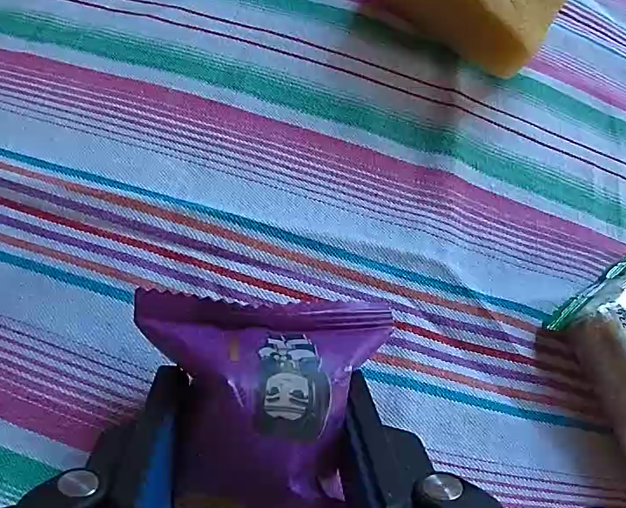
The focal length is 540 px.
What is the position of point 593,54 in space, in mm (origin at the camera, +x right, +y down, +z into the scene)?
(136, -93, 218)

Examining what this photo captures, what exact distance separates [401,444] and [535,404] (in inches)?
2.61

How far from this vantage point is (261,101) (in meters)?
0.16

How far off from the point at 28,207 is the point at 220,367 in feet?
0.25

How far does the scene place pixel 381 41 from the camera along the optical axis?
0.19 meters

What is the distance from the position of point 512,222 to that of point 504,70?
0.06 metres

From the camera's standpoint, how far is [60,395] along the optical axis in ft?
0.37

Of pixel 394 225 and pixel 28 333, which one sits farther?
pixel 394 225

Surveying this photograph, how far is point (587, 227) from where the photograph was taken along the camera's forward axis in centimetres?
17.2

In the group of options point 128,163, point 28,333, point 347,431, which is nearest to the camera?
point 347,431

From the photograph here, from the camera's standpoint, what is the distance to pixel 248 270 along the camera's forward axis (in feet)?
0.46

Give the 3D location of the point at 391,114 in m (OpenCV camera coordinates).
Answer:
(0.027, -0.046, 0.173)

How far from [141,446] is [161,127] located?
0.10m

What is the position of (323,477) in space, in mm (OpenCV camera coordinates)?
(3, 44, 98)

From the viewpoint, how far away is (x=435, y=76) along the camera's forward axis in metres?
0.19

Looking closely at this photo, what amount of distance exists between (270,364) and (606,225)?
0.464ft

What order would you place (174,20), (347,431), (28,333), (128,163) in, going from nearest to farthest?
(347,431) < (28,333) < (128,163) < (174,20)

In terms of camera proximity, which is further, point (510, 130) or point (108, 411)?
point (510, 130)

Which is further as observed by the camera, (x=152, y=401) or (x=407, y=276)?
(x=407, y=276)

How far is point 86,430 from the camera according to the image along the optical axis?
0.11 metres

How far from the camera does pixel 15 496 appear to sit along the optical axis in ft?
0.33

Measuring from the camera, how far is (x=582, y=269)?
0.16 metres

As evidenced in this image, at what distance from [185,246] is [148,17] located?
9.0 centimetres
